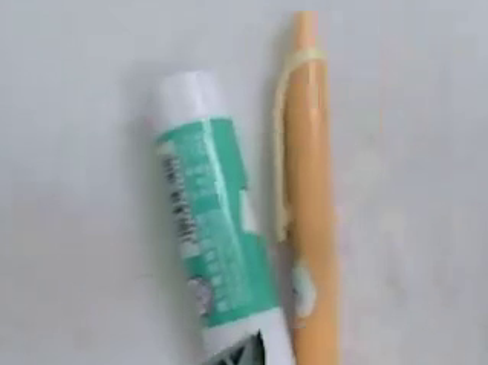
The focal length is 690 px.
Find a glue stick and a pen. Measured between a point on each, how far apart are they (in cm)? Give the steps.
Glue stick: at (214, 240), depth ≈ 16.8 cm
Pen: at (314, 290), depth ≈ 18.3 cm
Difference across the image ≈ 2.8 cm
Depth difference = 18.3 - 16.8 = 1.5 cm
Total distance = sqrt(difference across the image^2 + depth difference^2) = sqrt(2.8^2 + 1.5^2) = 3.2 cm
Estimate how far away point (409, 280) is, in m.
0.19
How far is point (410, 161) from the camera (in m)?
0.19
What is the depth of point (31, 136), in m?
0.19
